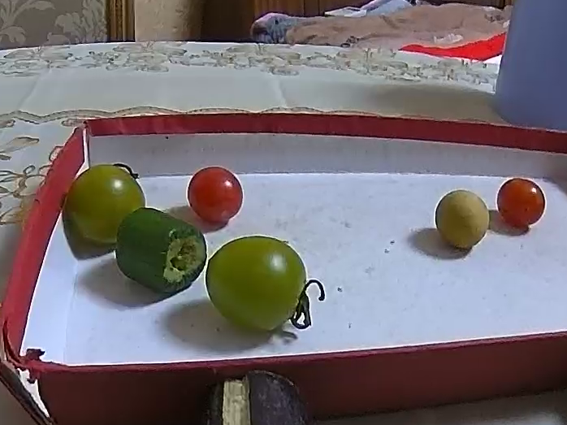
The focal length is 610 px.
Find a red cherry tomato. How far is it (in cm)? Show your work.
Location: (212, 190)
Edge pixels: (194, 174), (235, 214)
Apparent size = √((235 - 194)² + (214 - 174)²) = 57 px
Physical size ≈ 2.7 cm
Distance = focal length × physical size / apparent size = 610 × 2.7 / 57 = 28.9 cm
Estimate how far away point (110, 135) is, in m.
0.306
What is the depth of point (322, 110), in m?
0.450
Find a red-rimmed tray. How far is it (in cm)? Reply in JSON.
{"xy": [415, 326], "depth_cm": 22.9}
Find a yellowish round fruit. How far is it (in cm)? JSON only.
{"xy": [460, 212], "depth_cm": 26.8}
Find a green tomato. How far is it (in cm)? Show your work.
Location: (104, 194)
Edge pixels: (77, 232), (128, 169)
Apparent size = √((128 - 77)² + (232 - 169)²) = 81 px
Physical size ≈ 3.5 cm
Distance = focal length × physical size / apparent size = 610 × 3.5 / 81 = 26.4 cm
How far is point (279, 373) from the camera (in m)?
0.162
